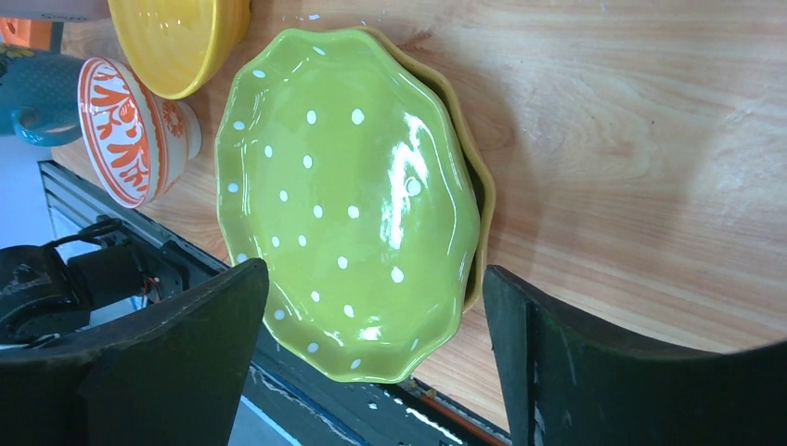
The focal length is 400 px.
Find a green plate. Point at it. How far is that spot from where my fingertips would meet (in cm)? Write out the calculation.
Where the fingertips would meet: at (373, 269), depth ~ 14.9 cm
Green plate: at (348, 203), depth ~ 22.2 cm
Forward = object depth - fingertip depth = 22.2 - 14.9 = 7.3 cm
Right of the fingertips ~ -1.7 cm
Down from the fingertips ~ -2.7 cm
Total distance = sqrt(forward**2 + right**2 + down**2) = sqrt(7.3**2 + (-1.7)**2 + (-2.7)**2) = 8.0 cm
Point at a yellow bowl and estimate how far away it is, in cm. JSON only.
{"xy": [178, 34], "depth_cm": 27.1}
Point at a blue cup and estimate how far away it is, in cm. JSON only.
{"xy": [39, 73], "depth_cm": 35.3}
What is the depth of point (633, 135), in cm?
15.9
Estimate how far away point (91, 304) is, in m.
0.403
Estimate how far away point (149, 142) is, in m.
0.275
